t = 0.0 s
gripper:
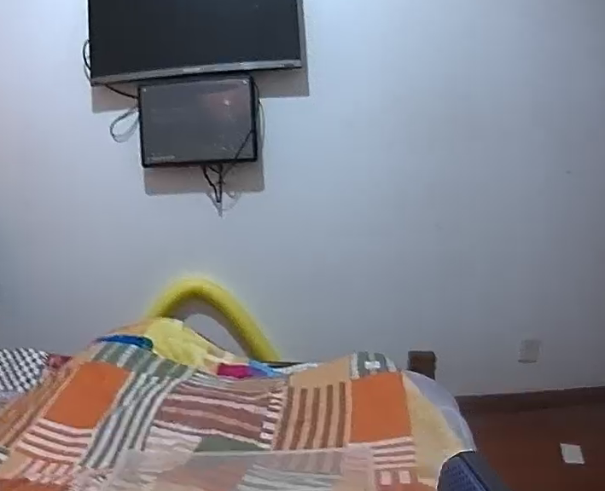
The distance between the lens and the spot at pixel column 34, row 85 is 171 centimetres.
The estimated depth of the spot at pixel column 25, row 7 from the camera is 167 centimetres.
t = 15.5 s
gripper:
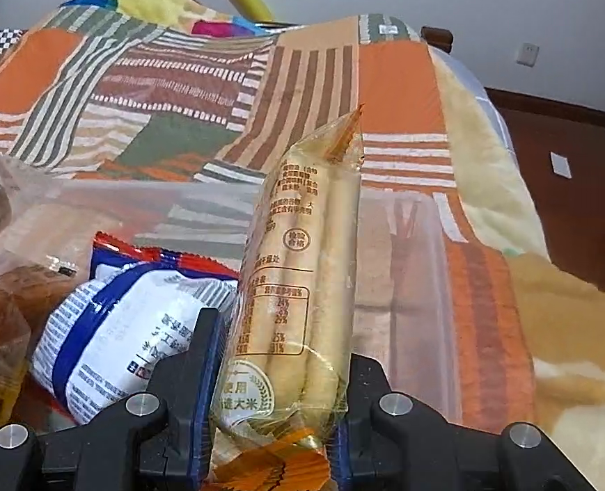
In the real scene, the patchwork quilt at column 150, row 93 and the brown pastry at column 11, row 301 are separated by 38 centimetres, point to point.
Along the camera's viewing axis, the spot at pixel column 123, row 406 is 8 centimetres out.
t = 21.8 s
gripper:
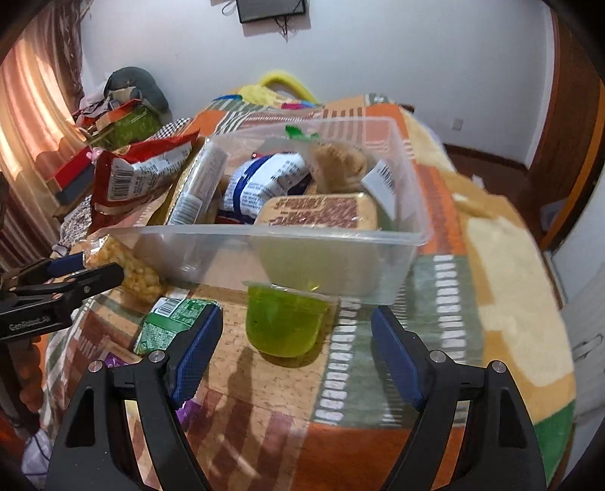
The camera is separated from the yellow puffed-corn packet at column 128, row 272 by 15 centimetres.
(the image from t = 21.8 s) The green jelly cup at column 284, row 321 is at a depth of 12 centimetres.
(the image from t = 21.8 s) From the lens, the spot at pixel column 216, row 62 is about 110 centimetres away.
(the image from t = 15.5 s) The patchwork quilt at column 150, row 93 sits 46 centimetres from the camera.
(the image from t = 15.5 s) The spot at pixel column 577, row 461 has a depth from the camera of 14 centimetres.
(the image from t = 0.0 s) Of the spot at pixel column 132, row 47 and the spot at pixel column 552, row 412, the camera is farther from the spot at pixel column 552, row 412.
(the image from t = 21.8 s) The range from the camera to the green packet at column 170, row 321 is 14 centimetres.
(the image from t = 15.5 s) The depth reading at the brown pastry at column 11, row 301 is 16 centimetres.
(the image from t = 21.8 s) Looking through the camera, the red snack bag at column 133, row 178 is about 14 centimetres away.
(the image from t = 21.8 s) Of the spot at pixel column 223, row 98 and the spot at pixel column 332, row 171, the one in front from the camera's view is the spot at pixel column 332, row 171.
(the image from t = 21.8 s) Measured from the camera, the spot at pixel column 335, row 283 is 14 centimetres away.
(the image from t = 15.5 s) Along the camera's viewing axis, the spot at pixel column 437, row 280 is 14 centimetres out.
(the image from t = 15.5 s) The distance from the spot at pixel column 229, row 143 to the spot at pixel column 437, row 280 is 34 centimetres.
